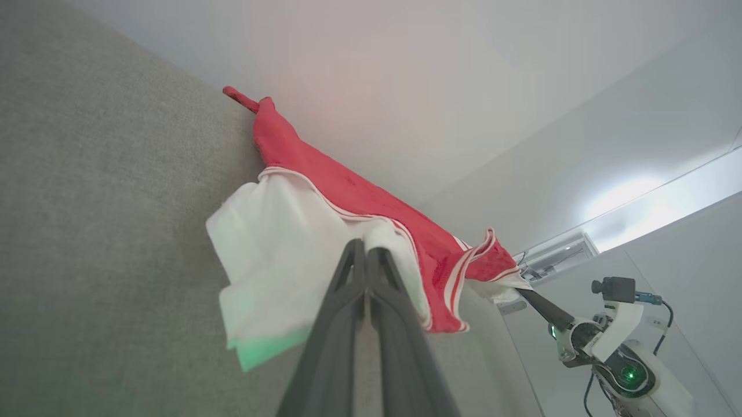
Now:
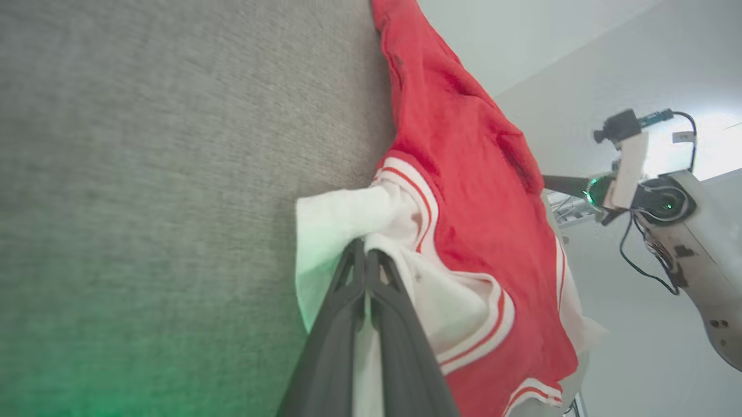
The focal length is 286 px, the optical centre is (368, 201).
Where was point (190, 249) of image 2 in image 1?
out of view
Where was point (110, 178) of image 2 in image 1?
out of view
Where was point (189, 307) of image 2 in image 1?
out of view
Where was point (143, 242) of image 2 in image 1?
out of view
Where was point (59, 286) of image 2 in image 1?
out of view
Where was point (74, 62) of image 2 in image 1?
out of view
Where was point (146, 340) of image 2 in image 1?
out of view
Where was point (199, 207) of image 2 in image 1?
out of view
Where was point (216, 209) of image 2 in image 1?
out of view
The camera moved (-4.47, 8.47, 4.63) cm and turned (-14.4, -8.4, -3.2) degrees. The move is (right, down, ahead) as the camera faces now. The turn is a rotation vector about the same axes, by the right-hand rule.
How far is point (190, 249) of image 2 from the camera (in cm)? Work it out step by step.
In image 1: out of view, so can't triangulate
Estimated depth ≈ 8.9 cm
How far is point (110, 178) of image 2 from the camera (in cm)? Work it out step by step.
In image 1: out of view, so can't triangulate
Estimated depth ≈ 8.0 cm
